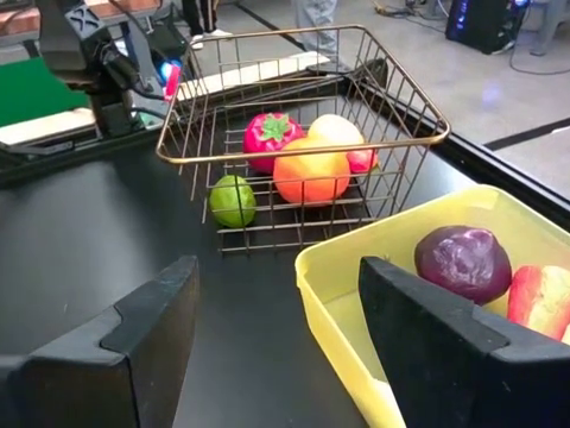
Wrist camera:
[request] Please say distance from gripper finger tip until the yellow tray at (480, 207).
A) 27.7 cm
B) 56.5 cm
[reply] A)
[request] For alignment with the beet at (461, 256), what lateral step should the arm take?
A) right by 14.0 cm
B) left by 14.0 cm
[reply] A)
[request] Compute the distance along the gripper's forward axis from the finger tips to the beet at (461, 256).
A) 8.1 cm
B) 29.3 cm
C) 15.4 cm
D) 4.3 cm
[reply] C)
